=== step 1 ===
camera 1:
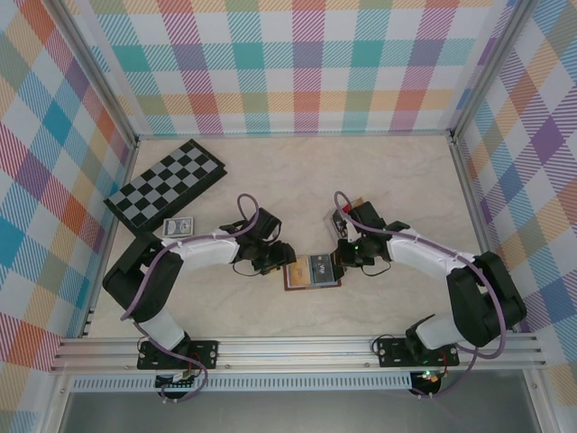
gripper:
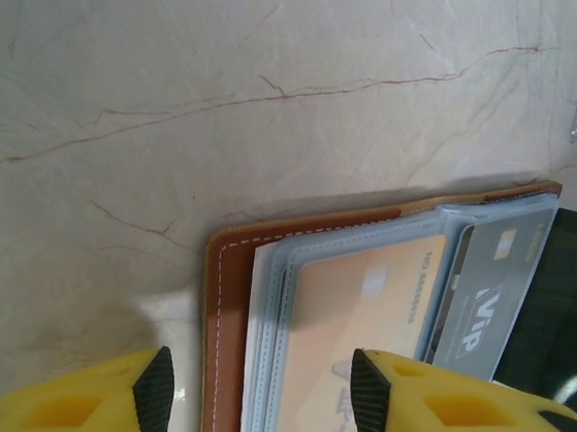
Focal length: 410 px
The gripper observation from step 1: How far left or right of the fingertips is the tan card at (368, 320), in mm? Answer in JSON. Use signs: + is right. {"right_mm": 31}
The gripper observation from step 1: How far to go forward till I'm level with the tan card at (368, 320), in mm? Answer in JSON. {"result_mm": 23}
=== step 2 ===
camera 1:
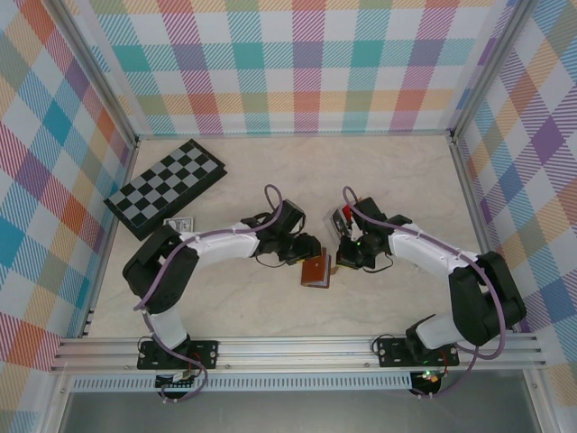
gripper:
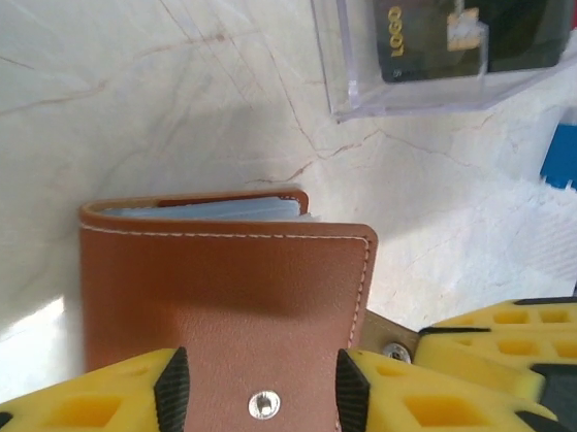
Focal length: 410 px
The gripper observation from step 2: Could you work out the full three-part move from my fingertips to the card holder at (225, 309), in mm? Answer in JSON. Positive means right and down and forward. {"right_mm": -9, "down_mm": -7, "forward_mm": 13}
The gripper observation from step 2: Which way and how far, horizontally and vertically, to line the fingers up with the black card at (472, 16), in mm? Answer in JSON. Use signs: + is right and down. {"right_mm": 65, "down_mm": -74}
